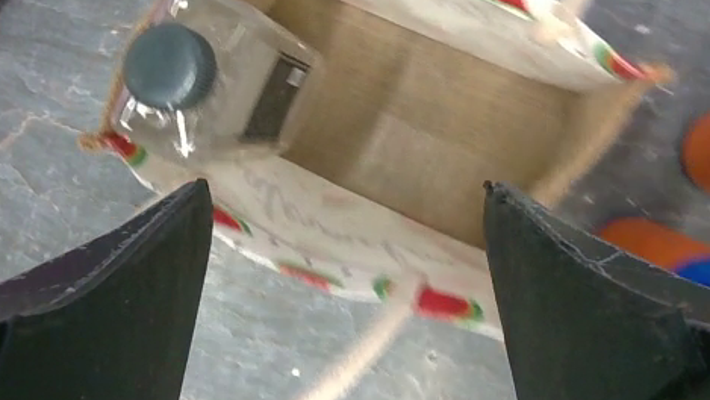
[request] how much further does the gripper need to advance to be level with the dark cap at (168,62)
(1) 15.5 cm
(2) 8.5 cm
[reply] (2) 8.5 cm
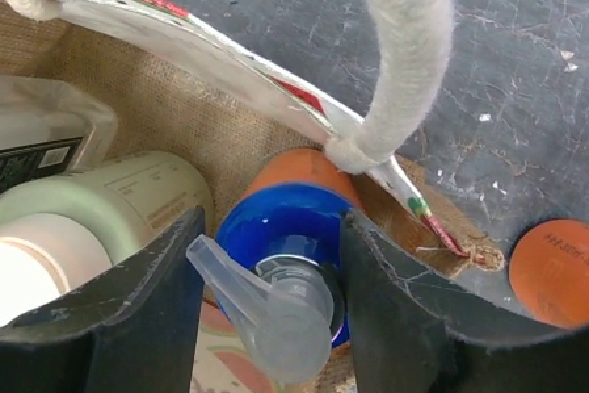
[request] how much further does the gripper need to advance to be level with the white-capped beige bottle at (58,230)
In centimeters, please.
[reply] 0.5 cm
